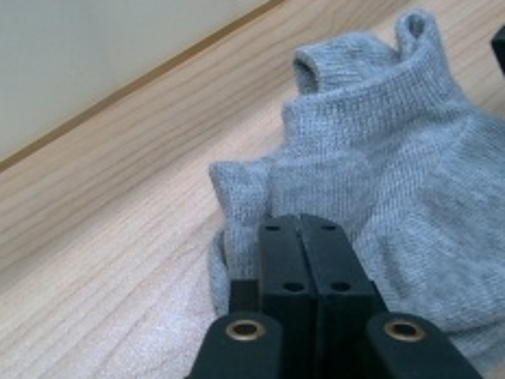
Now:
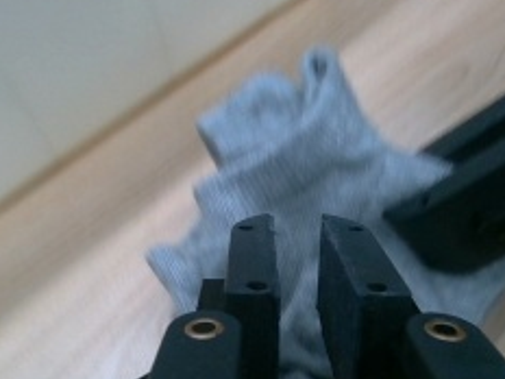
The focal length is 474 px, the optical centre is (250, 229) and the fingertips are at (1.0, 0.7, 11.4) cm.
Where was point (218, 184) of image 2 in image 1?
[316, 103]
